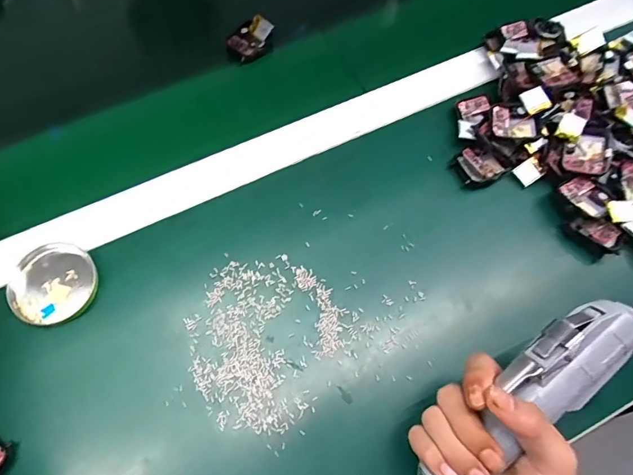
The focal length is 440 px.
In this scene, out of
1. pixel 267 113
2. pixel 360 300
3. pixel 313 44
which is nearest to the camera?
pixel 360 300

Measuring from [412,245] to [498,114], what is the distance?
0.14 meters

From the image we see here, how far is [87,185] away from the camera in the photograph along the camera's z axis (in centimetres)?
74.8

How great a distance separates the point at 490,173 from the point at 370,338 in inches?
7.54

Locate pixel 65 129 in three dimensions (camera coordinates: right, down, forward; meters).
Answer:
(-0.405, -0.174, 0.698)

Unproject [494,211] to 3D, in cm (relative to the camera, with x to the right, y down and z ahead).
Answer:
(15.7, -2.3, 40.0)

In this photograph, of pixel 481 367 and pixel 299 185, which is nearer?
pixel 481 367

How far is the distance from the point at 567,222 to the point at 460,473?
0.24 meters

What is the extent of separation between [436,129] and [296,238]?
17.0cm

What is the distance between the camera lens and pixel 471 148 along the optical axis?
0.41 meters

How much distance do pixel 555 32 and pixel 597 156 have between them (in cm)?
15.7

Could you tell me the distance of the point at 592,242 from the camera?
0.39m

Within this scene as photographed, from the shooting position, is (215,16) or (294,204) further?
(215,16)

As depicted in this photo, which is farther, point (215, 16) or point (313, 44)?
point (215, 16)

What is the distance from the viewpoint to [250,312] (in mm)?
348

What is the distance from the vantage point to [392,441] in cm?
32.1

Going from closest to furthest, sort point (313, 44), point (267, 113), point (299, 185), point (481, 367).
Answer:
1. point (481, 367)
2. point (299, 185)
3. point (313, 44)
4. point (267, 113)

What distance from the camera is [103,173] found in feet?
2.44

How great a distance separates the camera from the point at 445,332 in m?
0.36

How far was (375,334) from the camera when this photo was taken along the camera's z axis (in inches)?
13.72

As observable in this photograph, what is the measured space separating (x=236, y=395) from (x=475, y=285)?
0.21 metres

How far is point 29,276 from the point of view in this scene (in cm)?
34.4

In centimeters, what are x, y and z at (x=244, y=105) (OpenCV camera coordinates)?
(-11.1, -20.3, 68.1)
